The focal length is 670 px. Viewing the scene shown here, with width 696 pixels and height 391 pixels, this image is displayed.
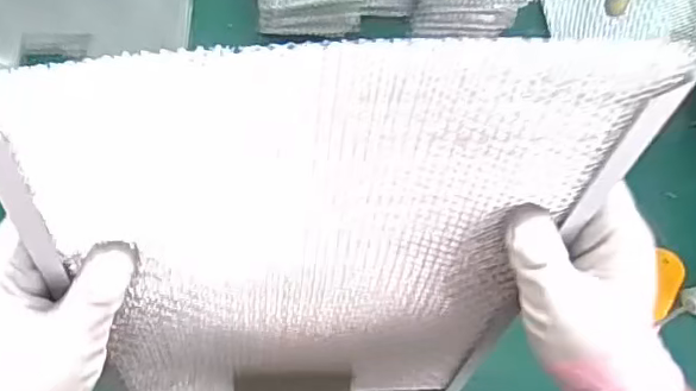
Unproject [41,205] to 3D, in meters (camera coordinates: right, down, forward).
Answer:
(-0.124, 0.004, 0.257)

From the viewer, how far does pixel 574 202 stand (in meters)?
0.311

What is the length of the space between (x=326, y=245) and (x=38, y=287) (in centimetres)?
13.8

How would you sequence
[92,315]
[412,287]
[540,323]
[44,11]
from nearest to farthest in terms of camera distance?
1. [92,315]
2. [540,323]
3. [412,287]
4. [44,11]

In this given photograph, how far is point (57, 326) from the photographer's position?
0.950 ft

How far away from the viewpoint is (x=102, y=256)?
0.929 feet

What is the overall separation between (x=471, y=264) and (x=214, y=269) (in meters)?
0.131

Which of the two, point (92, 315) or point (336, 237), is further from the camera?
point (336, 237)

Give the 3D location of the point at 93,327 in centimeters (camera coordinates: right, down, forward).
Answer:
(-11.7, 6.1, 29.1)

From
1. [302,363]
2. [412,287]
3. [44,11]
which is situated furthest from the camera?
[44,11]

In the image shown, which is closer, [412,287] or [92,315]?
[92,315]

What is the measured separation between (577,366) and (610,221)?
72 mm

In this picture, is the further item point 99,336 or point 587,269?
point 587,269

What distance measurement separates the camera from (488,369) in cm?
60.9

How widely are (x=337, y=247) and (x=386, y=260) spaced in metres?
0.026

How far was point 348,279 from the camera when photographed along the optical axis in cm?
35.0

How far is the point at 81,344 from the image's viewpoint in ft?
0.953

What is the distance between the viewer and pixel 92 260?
28.5 cm

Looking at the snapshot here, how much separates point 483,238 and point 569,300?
0.048 meters

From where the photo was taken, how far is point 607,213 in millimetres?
314

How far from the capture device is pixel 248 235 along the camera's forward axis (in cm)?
32.5

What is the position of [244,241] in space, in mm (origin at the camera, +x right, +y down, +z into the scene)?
(-52, 23, 327)

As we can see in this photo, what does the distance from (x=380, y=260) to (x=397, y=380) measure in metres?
0.180
